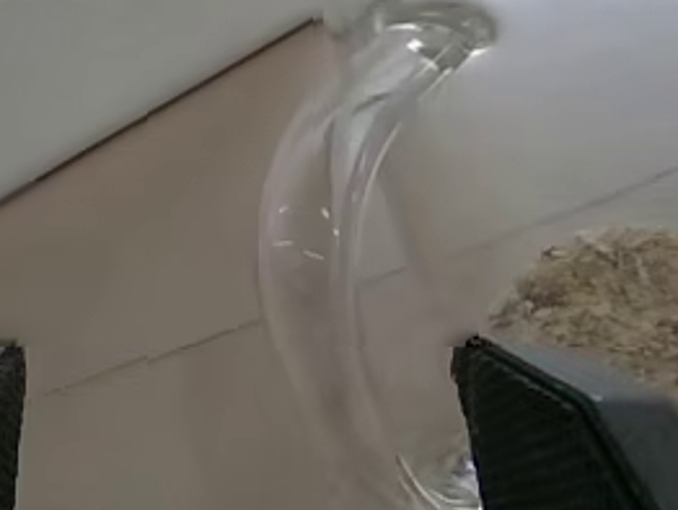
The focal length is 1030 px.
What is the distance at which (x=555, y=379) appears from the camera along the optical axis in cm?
8.7

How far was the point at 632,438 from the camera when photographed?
7.7 cm

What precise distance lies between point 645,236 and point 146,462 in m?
0.100

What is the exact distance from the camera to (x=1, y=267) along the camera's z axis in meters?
0.306

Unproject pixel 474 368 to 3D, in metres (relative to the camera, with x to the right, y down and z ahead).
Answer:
(0.013, 0.011, 0.106)

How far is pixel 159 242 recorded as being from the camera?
28.1 cm

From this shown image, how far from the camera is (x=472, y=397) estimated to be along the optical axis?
0.354 feet

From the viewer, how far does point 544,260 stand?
0.203 metres

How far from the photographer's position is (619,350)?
164 mm

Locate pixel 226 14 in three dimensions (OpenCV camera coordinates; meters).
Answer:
(-0.037, -0.079, 0.342)

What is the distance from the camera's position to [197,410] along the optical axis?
203 millimetres

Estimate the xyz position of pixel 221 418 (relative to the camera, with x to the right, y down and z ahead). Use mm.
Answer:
(-22, 31, 197)

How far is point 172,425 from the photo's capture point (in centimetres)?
20.1
